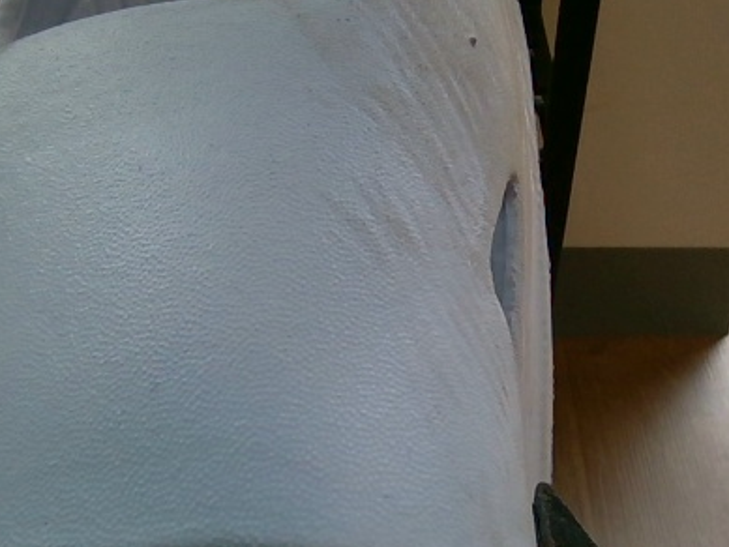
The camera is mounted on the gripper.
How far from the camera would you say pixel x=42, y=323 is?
About 7.4 cm
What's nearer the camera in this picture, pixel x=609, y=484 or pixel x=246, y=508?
Pixel x=246, y=508
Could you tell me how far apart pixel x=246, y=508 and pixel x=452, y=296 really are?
About 3.1 cm
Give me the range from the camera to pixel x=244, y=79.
About 8.3 cm
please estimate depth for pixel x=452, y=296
About 7.8 cm
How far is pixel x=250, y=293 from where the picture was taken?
About 7.1 cm
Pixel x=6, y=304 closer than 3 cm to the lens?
No
